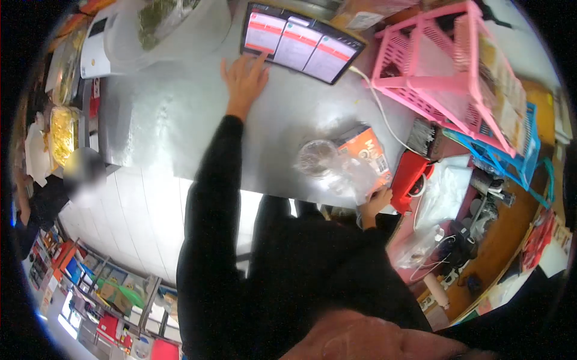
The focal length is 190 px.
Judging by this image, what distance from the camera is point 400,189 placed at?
0.54 meters

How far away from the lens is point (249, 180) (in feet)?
1.66

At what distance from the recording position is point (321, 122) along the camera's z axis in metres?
0.47

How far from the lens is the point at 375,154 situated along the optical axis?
1.469ft

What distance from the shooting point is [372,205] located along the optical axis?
549 millimetres

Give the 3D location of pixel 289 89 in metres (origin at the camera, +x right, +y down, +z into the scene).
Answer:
(-0.015, -0.239, 0.419)

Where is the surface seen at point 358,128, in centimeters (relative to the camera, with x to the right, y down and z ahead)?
(17.8, -16.1, 48.0)

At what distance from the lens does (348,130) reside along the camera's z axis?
485 millimetres

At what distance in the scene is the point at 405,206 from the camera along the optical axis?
53.8 centimetres

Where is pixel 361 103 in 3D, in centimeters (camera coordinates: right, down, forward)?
(17.8, -22.3, 44.5)

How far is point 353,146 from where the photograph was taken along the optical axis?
1.424 feet

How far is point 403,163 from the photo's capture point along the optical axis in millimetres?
532

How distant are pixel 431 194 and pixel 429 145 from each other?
0.17m
